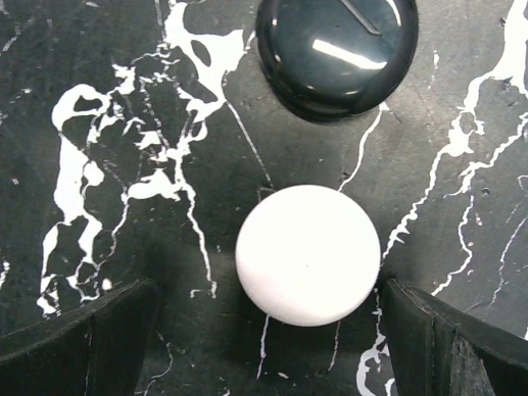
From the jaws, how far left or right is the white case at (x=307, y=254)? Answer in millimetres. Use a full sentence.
Lining my fingers up with the white case at (x=307, y=254) takes a sideways move of 14 millimetres to the right.
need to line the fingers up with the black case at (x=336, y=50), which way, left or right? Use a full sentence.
To line up with the black case at (x=336, y=50), the gripper must shift right.
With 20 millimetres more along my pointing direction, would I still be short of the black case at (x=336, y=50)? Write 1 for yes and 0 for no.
1
